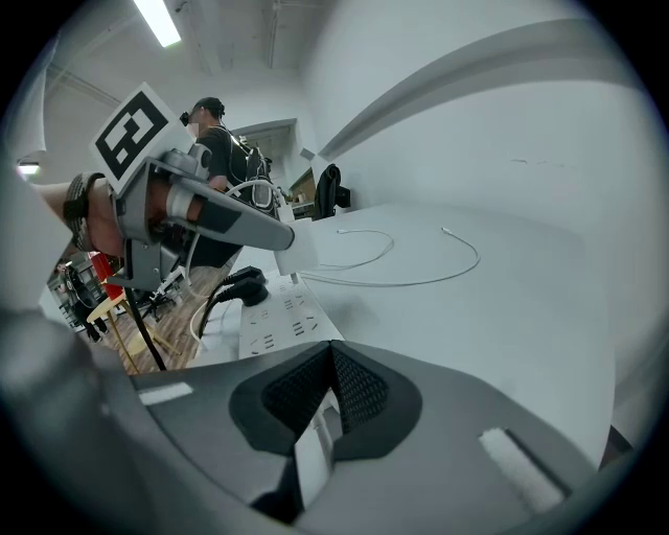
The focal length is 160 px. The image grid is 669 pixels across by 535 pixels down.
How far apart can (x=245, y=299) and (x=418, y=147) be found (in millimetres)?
1266

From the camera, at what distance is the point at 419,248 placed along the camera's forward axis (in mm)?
311

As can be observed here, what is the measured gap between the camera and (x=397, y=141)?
984 mm

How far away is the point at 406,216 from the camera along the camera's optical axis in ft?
1.97

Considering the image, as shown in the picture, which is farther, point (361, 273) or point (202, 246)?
point (361, 273)

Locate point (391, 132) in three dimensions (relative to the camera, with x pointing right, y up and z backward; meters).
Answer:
(0.444, 1.056, -0.997)

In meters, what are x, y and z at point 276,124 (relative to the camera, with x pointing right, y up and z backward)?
(-1.009, 2.369, -2.049)

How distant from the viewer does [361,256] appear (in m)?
0.33

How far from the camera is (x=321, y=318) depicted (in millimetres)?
150

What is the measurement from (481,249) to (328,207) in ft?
5.13

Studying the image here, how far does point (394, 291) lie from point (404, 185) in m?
1.22

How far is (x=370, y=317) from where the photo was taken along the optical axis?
171 mm

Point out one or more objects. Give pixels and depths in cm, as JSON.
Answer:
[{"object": "black plug", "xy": [238, 285], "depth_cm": 18.5}, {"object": "strip", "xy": [274, 319], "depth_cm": 16.0}, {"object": "charger", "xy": [301, 252], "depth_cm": 15.8}]

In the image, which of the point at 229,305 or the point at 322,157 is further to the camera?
the point at 322,157

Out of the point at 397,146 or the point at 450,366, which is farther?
the point at 397,146

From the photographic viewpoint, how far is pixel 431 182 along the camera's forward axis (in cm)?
87.6

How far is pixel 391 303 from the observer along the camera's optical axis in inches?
7.24

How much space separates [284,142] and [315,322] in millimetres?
5840
